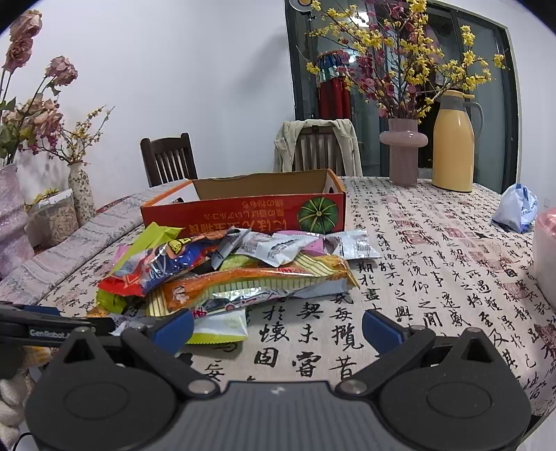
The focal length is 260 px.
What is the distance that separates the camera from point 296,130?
1.434 m

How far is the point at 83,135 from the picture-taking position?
506 mm

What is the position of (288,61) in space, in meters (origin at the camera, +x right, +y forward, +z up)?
(0.078, 1.729, 1.570)

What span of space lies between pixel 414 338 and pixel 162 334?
9.7cm

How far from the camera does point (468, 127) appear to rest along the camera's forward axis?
1.745 feet

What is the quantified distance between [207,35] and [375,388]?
2.210 meters

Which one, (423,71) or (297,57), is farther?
(297,57)

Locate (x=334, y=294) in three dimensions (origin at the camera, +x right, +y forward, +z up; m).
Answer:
(0.056, 0.255, -0.044)

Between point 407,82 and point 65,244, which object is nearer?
point 65,244

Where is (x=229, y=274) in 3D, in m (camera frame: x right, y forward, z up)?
(-0.041, 0.209, -0.020)

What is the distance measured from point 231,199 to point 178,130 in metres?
1.188

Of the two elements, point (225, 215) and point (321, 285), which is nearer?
point (321, 285)

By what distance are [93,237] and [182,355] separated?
0.460m

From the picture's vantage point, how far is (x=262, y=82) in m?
1.769

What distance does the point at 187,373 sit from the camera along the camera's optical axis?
0.197 ft

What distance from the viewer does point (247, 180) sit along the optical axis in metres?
0.562

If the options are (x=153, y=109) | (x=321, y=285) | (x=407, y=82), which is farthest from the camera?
(x=153, y=109)

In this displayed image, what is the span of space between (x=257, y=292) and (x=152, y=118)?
1205 mm

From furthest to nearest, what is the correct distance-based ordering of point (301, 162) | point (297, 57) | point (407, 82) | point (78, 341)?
point (297, 57), point (301, 162), point (407, 82), point (78, 341)

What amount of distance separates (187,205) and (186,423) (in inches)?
14.11

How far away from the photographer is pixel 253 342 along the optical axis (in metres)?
0.203

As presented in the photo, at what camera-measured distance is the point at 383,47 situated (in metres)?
0.488

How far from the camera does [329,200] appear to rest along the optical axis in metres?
0.346
